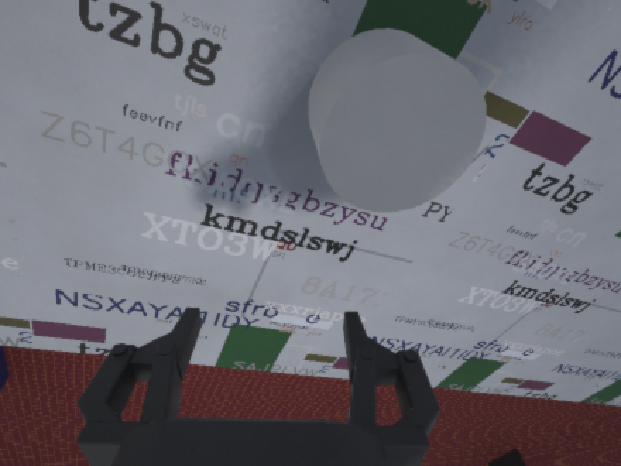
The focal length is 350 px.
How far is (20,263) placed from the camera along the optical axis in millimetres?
181

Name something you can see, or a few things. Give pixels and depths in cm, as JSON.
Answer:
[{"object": "cylinder", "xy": [394, 120], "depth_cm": 11.5}]

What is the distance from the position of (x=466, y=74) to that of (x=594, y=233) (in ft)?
0.59

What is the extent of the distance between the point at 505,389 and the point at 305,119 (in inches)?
14.02

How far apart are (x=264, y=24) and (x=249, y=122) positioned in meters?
0.04

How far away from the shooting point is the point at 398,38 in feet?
0.39

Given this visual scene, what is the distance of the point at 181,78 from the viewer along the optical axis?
13.5 centimetres

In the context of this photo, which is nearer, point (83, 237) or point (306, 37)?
point (306, 37)

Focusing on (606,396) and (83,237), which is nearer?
(83,237)

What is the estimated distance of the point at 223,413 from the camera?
1.63 m

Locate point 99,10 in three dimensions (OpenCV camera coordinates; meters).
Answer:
(-0.072, -0.075, 0.118)

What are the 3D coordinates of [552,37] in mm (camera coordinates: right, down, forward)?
(98, -79, 141)

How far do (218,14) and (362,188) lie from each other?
0.08 m

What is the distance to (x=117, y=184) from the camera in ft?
0.52

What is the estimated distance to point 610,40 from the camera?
0.14 m

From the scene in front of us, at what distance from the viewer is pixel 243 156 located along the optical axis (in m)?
0.16

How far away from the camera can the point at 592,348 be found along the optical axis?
1.044ft

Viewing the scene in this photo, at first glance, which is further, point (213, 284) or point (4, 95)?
point (213, 284)
